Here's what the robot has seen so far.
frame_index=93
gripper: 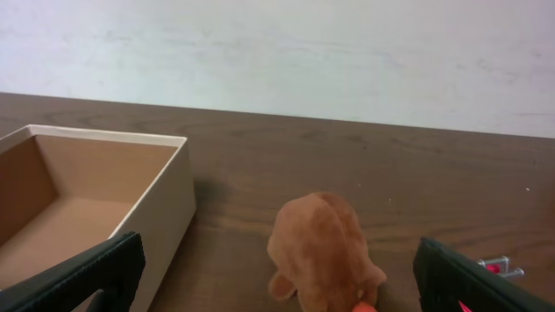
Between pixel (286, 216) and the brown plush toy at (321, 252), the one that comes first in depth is the brown plush toy at (321, 252).
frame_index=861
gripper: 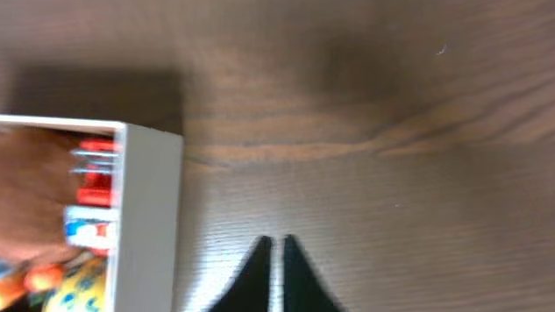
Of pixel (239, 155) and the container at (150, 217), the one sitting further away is pixel (239, 155).
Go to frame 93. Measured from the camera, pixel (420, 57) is 52 centimeters away.
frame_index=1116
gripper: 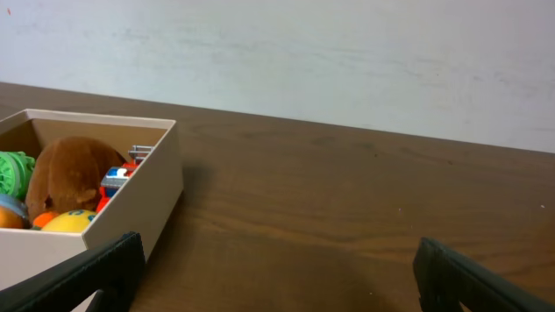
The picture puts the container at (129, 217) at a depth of 23 centimeters.
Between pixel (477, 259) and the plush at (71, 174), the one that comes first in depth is the plush at (71, 174).
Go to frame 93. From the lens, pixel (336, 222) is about 23 centimeters away.
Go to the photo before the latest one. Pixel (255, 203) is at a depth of 26 centimeters.
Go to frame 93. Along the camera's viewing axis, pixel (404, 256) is 31 centimeters out.
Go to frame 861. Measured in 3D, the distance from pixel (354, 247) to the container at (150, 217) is 17 centimeters.
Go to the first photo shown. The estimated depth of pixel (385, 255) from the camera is 31 centimeters.
